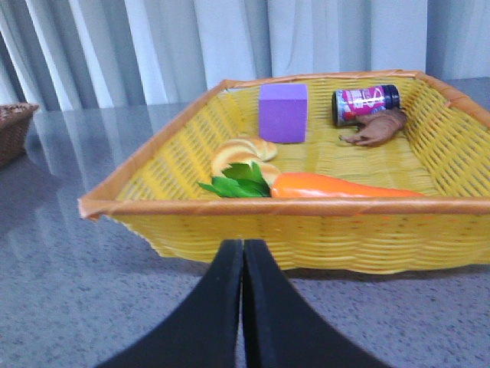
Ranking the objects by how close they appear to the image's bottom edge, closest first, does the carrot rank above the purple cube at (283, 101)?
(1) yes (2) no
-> (1) yes
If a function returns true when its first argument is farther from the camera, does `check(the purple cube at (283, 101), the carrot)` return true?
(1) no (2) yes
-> (2) yes
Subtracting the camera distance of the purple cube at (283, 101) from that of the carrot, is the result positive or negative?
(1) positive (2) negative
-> (2) negative
